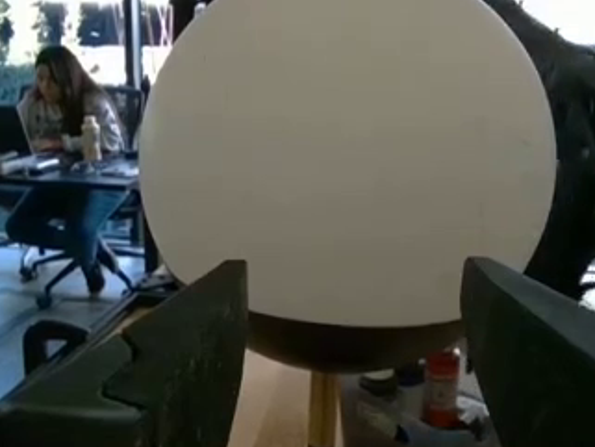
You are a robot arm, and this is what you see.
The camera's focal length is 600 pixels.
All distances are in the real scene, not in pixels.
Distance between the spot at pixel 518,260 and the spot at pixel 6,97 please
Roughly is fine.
3.68 m
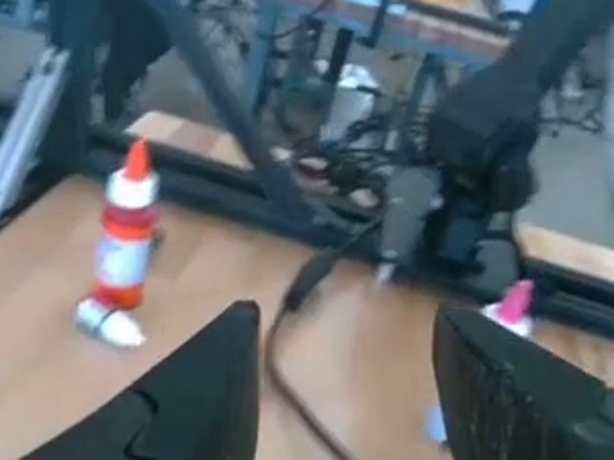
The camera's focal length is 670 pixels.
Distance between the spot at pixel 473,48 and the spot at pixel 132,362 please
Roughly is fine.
1.41 m
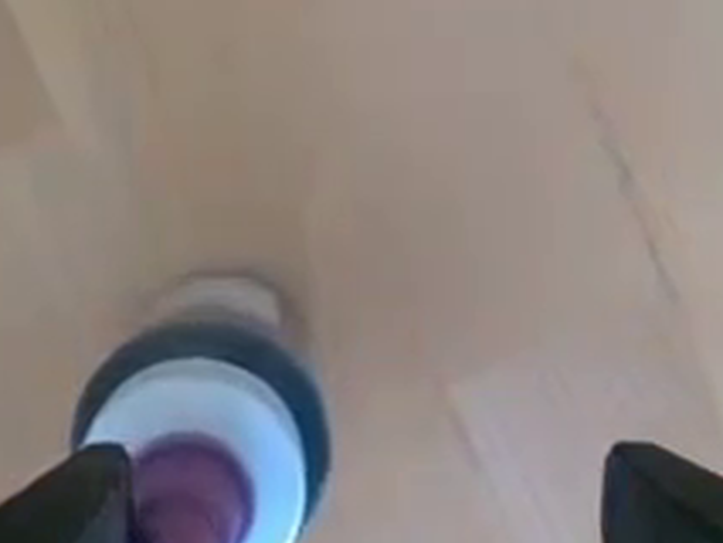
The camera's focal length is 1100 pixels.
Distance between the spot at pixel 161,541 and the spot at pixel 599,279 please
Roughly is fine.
0.12 m
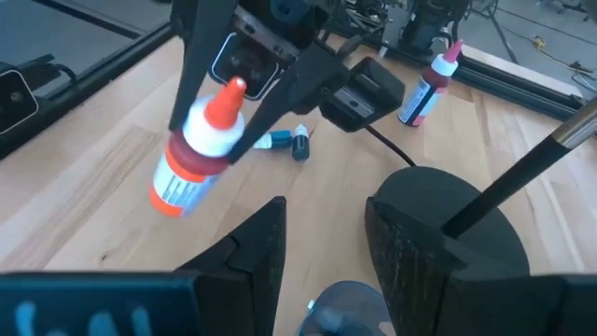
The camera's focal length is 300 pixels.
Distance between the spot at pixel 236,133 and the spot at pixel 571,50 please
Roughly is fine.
4.44 m
